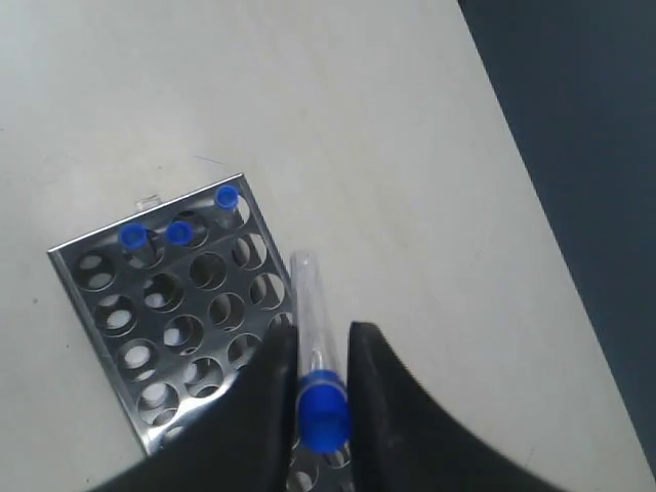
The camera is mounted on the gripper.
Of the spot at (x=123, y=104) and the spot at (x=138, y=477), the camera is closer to the spot at (x=138, y=477).
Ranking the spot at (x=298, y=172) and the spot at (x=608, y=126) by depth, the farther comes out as the spot at (x=608, y=126).
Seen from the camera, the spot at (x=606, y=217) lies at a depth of 0.565 m.
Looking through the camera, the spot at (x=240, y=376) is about 0.090 m away.
